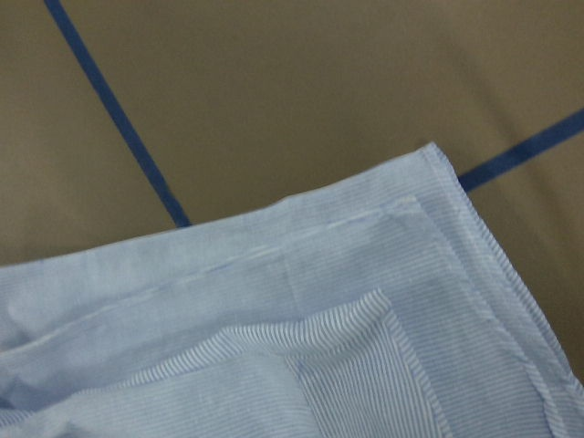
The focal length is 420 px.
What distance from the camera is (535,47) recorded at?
0.664 ft

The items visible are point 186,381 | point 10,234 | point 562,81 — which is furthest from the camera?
point 10,234

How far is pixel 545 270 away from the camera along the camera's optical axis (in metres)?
0.21

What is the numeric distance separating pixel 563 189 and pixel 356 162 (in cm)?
10.1

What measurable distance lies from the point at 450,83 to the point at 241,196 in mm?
125

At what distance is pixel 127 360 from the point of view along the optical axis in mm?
255

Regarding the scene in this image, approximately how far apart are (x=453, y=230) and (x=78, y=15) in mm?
253

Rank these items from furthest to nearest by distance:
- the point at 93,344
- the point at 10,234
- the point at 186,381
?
the point at 10,234
the point at 93,344
the point at 186,381

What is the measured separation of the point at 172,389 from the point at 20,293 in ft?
0.39

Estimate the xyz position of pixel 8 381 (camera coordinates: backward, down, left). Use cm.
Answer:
(-27.1, 10.6, 18.4)

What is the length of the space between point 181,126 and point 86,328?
0.14 metres

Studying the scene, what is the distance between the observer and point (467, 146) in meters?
0.21

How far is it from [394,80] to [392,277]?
101 millimetres

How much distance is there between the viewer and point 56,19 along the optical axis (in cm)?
26.2

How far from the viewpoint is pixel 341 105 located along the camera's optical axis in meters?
0.23

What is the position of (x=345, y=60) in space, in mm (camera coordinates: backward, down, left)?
(-222, -83, -27)

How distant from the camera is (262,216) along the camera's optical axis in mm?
234

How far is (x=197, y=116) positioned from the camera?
9.66 inches

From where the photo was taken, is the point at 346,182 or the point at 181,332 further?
the point at 181,332

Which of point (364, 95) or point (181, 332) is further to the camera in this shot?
point (181, 332)

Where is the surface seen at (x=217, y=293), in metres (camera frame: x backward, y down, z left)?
(-0.239, 0.043, 0.043)

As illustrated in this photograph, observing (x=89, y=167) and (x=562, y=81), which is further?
(x=89, y=167)

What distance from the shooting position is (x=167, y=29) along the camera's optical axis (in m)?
0.24
